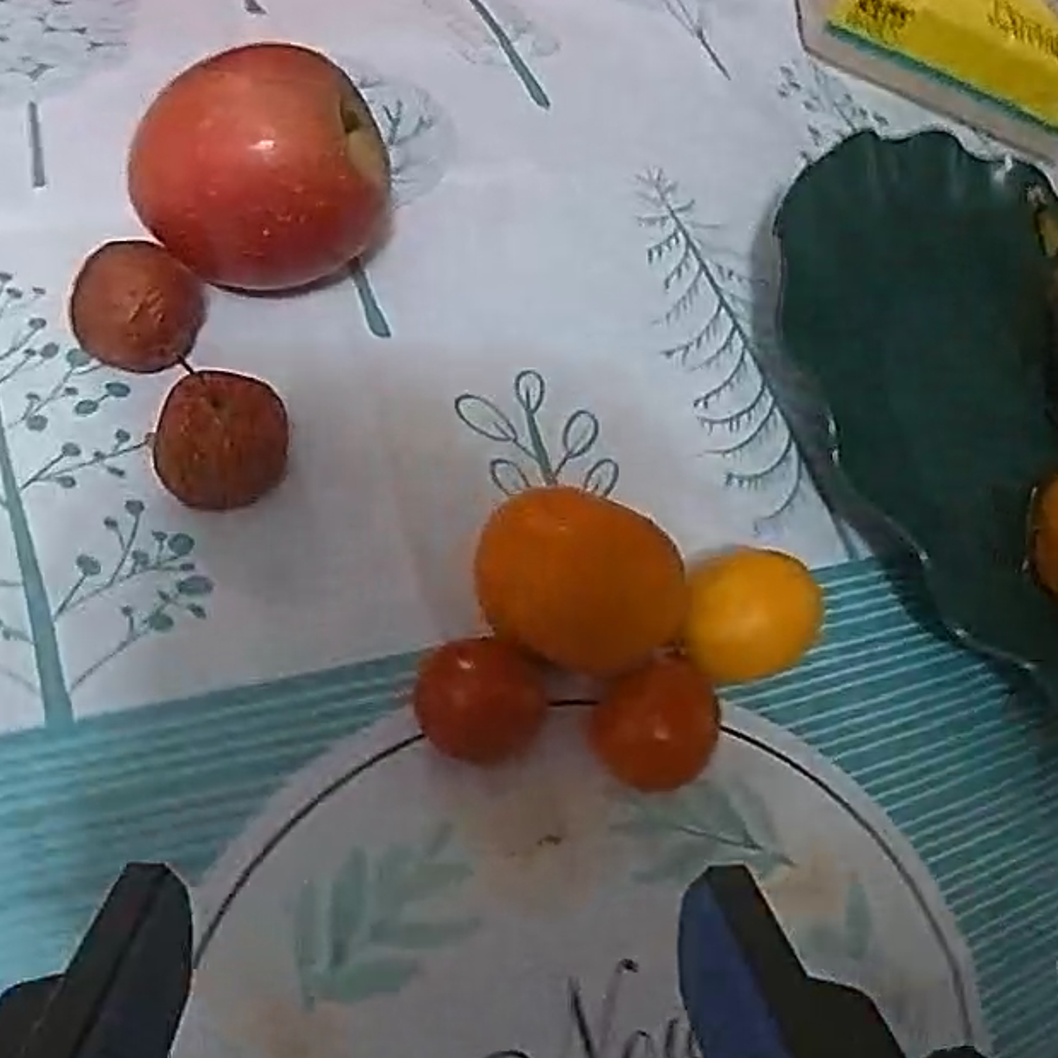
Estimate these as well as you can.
The estimated width of the orange fruit is 4.7 cm.
A string stretched from the yellow tissue box at (942, 14) to the red apple at (258, 168) would measure 31.7 cm.
distance from the dark green plate at (908, 356) to the orange fruit at (578, 578) is roughly 17.5 cm
